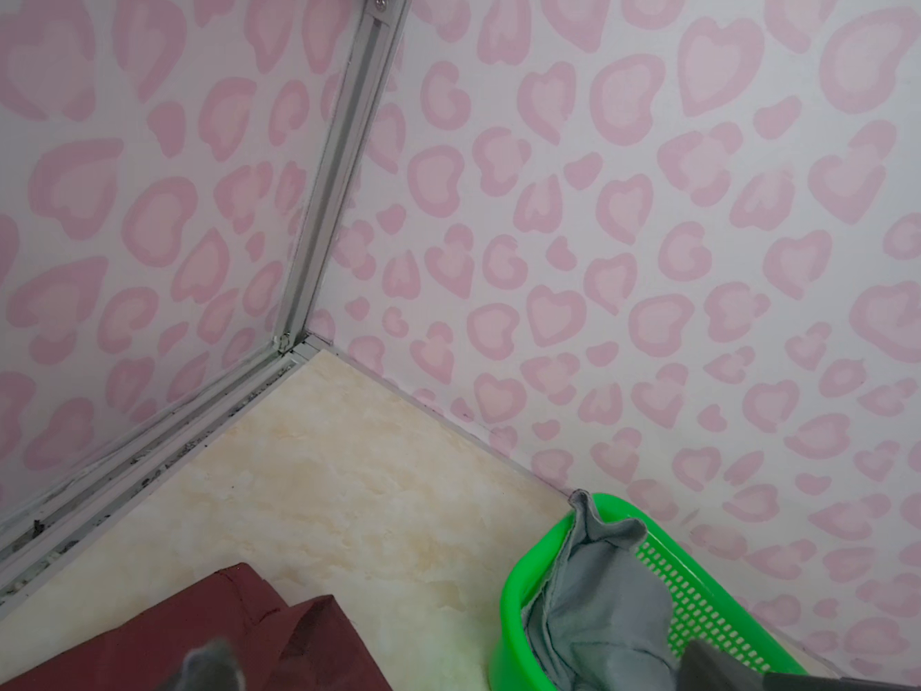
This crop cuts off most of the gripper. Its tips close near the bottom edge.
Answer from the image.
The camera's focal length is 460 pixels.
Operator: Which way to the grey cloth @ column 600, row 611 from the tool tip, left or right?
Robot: right
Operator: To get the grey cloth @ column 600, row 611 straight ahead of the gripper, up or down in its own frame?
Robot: down
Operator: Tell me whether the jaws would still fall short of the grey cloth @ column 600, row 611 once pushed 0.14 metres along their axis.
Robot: yes
